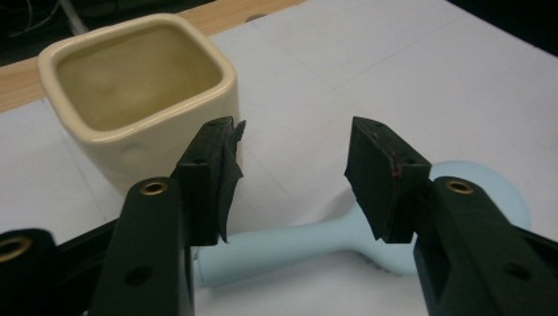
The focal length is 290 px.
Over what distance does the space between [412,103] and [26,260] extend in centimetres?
32.0

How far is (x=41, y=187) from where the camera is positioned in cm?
21.8

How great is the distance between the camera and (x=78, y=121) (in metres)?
0.122

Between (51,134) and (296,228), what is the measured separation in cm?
22.8

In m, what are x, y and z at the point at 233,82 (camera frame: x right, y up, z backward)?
(-0.022, 0.038, -0.145)

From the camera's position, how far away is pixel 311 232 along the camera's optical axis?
0.182 metres

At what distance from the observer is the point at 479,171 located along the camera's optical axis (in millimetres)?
200

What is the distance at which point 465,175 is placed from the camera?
19.8 cm

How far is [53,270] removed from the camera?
2.36 inches

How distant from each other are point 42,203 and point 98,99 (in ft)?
0.327

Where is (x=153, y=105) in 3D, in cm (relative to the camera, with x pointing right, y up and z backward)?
(-8.9, 3.7, -20.4)

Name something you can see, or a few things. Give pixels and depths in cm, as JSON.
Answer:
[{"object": "cream square cup", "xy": [141, 92], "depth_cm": 19.4}]

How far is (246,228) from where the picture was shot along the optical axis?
0.212 m

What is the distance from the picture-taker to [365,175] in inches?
3.91

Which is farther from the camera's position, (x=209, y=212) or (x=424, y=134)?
(x=424, y=134)

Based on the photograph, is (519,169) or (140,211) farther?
(519,169)

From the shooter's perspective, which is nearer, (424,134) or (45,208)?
(45,208)

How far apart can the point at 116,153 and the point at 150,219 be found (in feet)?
0.247
